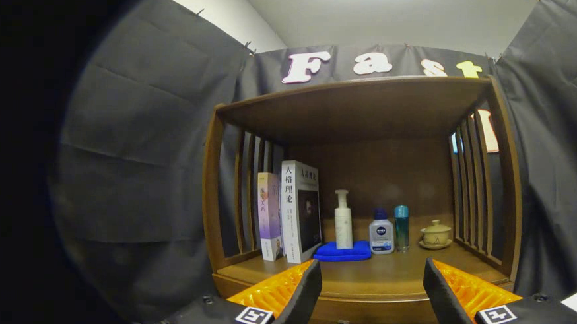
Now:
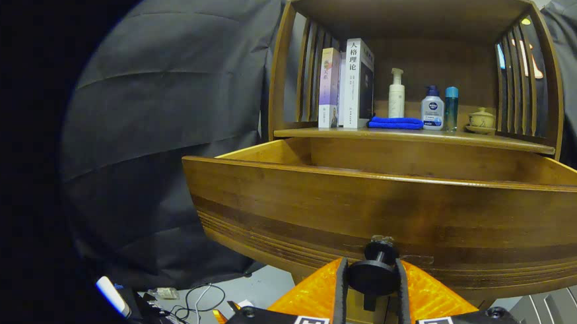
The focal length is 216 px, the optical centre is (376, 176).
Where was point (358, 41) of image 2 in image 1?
[293, 165]
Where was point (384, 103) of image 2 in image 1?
[332, 226]
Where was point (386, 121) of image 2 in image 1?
[332, 253]
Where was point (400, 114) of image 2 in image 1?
[347, 241]
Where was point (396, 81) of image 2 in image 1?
[341, 204]
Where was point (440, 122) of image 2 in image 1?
[390, 246]
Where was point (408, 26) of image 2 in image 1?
[350, 131]
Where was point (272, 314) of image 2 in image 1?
on the gripper
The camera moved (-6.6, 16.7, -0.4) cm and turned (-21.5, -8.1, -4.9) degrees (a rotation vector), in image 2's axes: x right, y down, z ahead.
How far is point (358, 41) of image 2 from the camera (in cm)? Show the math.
Match in image 1: (293, 165)
Lens distortion: too large to triangulate
Estimated depth ≈ 43.1 cm
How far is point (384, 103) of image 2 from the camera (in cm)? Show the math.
Match in image 1: (332, 226)
Lens distortion: too large to triangulate
Estimated depth ≈ 64.8 cm
